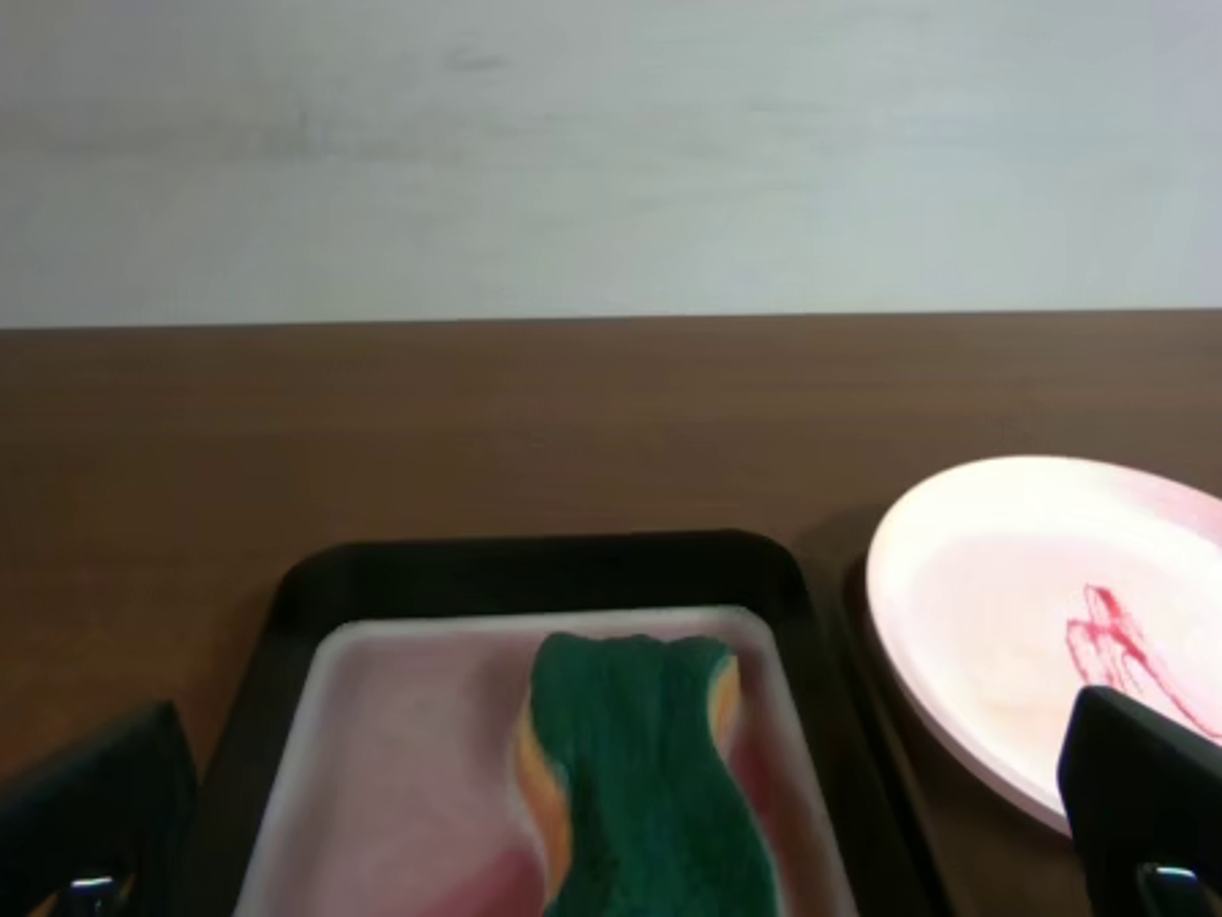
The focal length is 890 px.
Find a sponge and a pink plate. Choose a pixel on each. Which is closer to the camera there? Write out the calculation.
Sponge: at (640, 812), depth: about 24.0 cm
Pink plate: at (1070, 575), depth: about 36.0 cm
Depths: 24.0 < 36.0
Closer: sponge
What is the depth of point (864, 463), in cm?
46.8
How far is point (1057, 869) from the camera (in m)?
0.262
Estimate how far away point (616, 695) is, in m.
0.274
